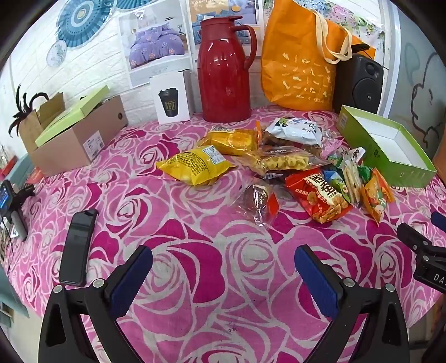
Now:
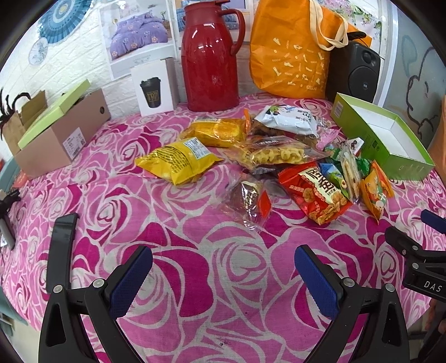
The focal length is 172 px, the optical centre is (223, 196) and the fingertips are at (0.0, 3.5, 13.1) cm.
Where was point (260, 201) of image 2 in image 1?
[269, 202]
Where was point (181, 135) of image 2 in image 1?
[198, 143]
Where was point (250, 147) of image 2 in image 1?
[261, 155]
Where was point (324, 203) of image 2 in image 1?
[325, 205]
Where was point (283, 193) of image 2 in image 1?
[290, 197]
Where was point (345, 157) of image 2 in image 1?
[346, 164]
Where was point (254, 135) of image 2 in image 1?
[265, 145]
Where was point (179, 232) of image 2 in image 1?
[196, 228]
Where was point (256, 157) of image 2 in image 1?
[266, 163]
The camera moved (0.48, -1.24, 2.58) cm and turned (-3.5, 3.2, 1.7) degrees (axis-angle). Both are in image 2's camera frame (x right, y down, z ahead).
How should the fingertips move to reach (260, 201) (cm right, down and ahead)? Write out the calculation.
In image 1: (269, 202)
Lens distortion: small
Without the rotation = (269, 202) rotated by (3.5, -3.2, -1.7) degrees = (259, 190)
Parallax in y = 190 - 201 = -11 px
Pixels from centre = 190 - 196 = -6 px
Depth = (focal length * move down - pixels from centre * move ahead) / parallax = (172 * (-1.24) - (-6) * 2.58) / (-11) = (-213.28 - (-15.48)) / (-11) = -197.8 / (-11) = 18.0 cm
Right of the camera = (x - centre x) * depth / focal length = (260 - 223) * 18.0 / 172 = 3.9 cm
Down from the camera = (y - centre y) * depth / focal length = (201 - 196) * 18.0 / 172 = 0.5 cm
Offset = (right, down, depth) - fingertips = (3.9, 0.5, 18.0) - (0.0, 3.5, 13.1) = (3.9, -3.0, 4.9) cm
If I closed now, would that point be between the fingertips? no
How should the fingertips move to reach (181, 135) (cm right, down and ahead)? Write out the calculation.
In image 1: (198, 143)
Lens distortion: small
Without the rotation = (198, 143) rotated by (3.5, -3.2, -1.7) degrees = (186, 132)
Parallax in x = 186 - 181 = 5 px, too small to triangulate
Depth by eye ≈ 26.5 cm
Right of the camera ≈ -7.0 cm
Down from the camera ≈ -10.0 cm
Offset = (right, down, depth) - fingertips = (-7.0, -10.0, 26.5) - (0.0, 3.5, 13.1) = (-7.0, -13.5, 13.4) cm
If I closed now, would that point be between the fingertips? no
